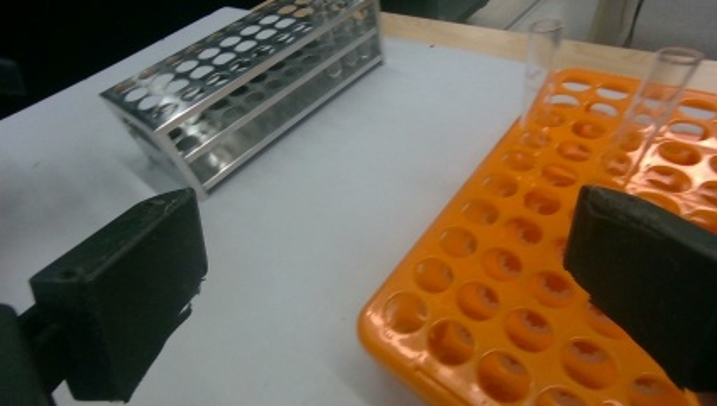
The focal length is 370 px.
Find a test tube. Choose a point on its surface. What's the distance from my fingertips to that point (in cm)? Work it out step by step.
Where the fingertips would meet: at (386, 231), depth: about 11.2 cm
Test tube: at (675, 63), depth: about 14.1 cm
Ahead = object depth - fingertip depth = 14.1 - 11.2 = 2.9 cm
Right of the fingertips: about 11.4 cm
Down from the fingertips: about -6.3 cm
Distance = sqrt(ahead^2 + right^2 + down^2) = sqrt(2.9^2 + 11.4^2 + (-6.3)^2) = 13.3 cm
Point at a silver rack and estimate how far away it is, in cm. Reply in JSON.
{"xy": [205, 107], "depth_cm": 26.9}
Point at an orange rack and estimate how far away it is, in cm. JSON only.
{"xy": [481, 323], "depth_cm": 15.2}
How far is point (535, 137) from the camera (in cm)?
22.2
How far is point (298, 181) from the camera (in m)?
0.299
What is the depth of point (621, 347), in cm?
13.8
